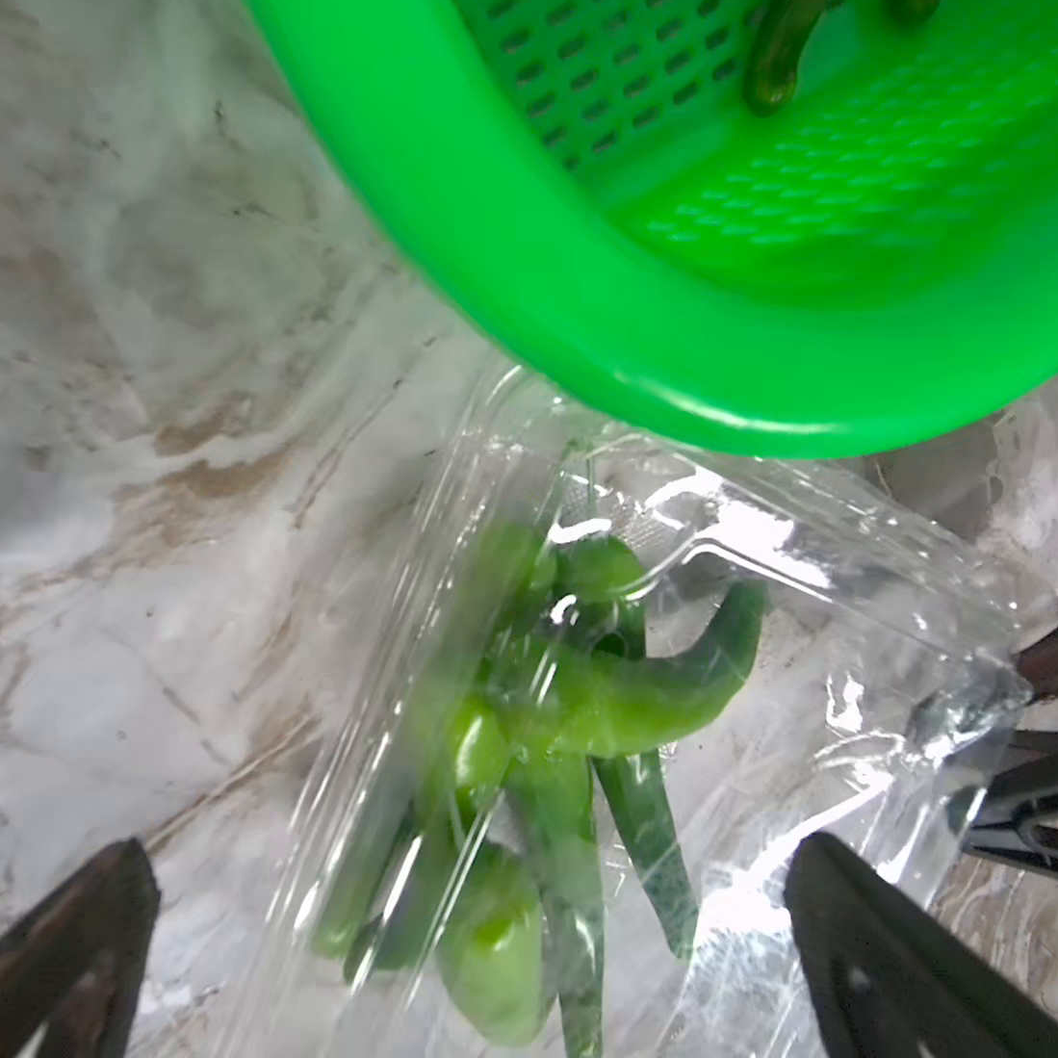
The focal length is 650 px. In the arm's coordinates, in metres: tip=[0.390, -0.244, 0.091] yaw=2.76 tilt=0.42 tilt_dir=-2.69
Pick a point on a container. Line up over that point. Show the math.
Container: at (854, 735)
Where the gripper would land: (390, 662)
Error right in the picture ≈ 0.155 m
Error up in the picture ≈ -0.042 m
Picture right, in the arm's axes = (cos(yaw), sin(yaw)) = (cos(2.76), sin(2.76)) = (-0.928, 0.372)
Picture up, in the arm's axes = (-sin(yaw), cos(yaw)) = (-0.372, -0.928)
Move = error right × picture right + error up × picture up = 0.155 × (-0.928, 0.372) + (-0.042) × (-0.372, -0.928) = (-0.128, 0.097) m
Goal = tip + move = (0.390, -0.244) + (-0.128, 0.097) = (0.262, -0.147) m
Length of the move = √((-0.128)² + 0.097²) = 0.161 m
Lined up before the move (within 0.02 m)? 0.161 ≥ 0.02, so no
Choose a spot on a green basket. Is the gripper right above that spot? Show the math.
Green basket: at (597, 242)
Where the gripper would land: (390, 662)
Error right in the picture ≈ 0.009 m
Error up in the picture ≈ 0.079 m
Picture right, in the arm's axes = (cos(yaw), sin(yaw)) = (cos(2.76), sin(2.76)) = (-0.928, 0.372)
Picture up, in the arm's axes = (-sin(yaw), cos(yaw)) = (-0.372, -0.928)
Move = error right × picture right + error up × picture up = 0.009 × (-0.928, 0.372) + 0.079 × (-0.372, -0.928) = (-0.038, -0.070) m
Goal = tip + move = (0.390, -0.244) + (-0.038, -0.070) = (0.352, -0.314) m
Length of the move = √((-0.038)² + (-0.070)²) = 0.080 m
Lined up (within 0.02 m)? 0.080 ≥ 0.02, so no
